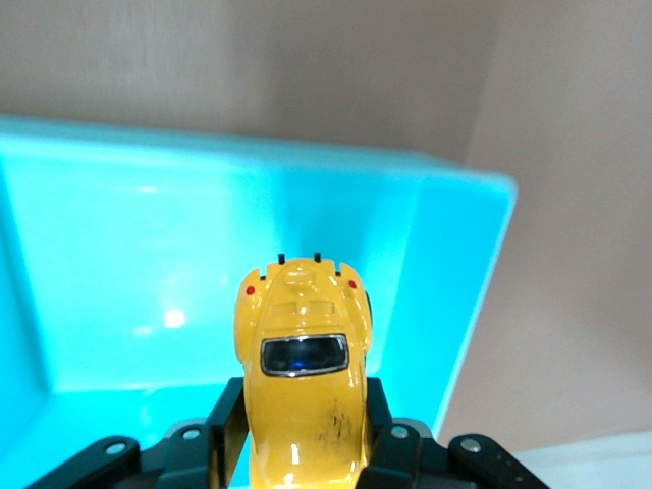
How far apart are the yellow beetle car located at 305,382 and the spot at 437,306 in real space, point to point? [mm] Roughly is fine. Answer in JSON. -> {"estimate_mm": 171}
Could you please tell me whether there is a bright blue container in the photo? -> Yes, there is a bright blue container.
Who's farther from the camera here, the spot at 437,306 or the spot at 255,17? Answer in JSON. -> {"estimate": "spot at 437,306"}
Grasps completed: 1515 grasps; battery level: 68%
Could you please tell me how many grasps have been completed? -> 1515 grasps
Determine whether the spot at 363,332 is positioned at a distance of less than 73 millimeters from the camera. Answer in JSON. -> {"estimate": false}
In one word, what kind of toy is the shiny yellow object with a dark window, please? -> Car
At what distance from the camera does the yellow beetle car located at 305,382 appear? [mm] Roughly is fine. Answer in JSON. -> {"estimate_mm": 130}
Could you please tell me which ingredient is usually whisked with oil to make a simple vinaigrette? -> Vinegar
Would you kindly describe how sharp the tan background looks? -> Soft and somewhat blurry
